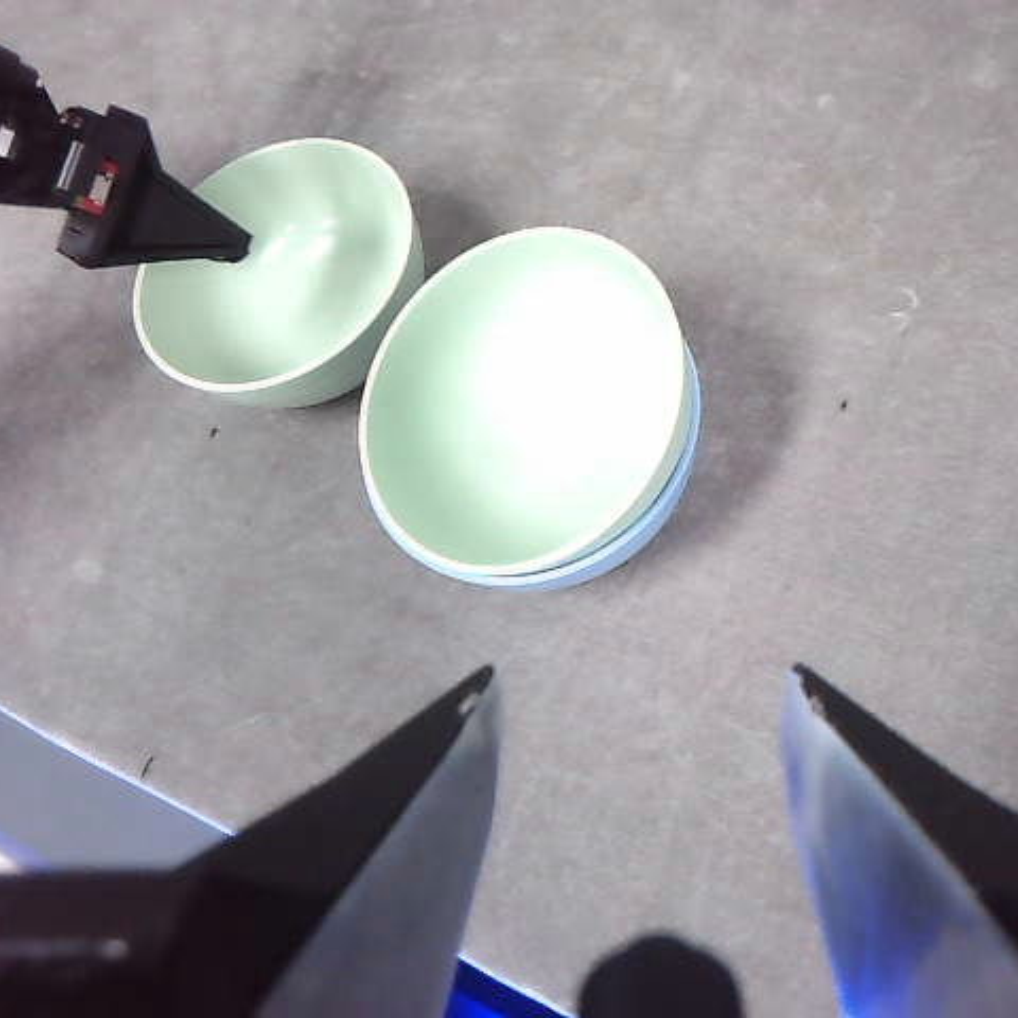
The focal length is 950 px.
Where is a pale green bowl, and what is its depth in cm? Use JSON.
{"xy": [281, 327], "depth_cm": 47.9}
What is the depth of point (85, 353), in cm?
50.7
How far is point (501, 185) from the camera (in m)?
0.49
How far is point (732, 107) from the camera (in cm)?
47.8
